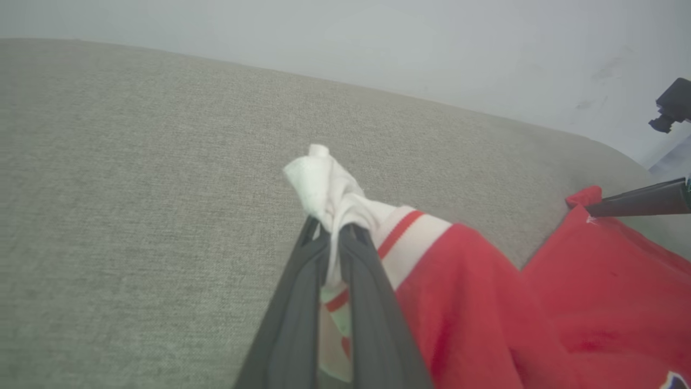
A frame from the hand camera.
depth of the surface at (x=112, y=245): 5.2 inches
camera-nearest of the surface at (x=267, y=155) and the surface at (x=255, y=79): The surface at (x=267, y=155)
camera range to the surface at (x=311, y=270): 2.8 inches
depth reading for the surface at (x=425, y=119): 13.1 inches
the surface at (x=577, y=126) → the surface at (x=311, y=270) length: 35.7 inches
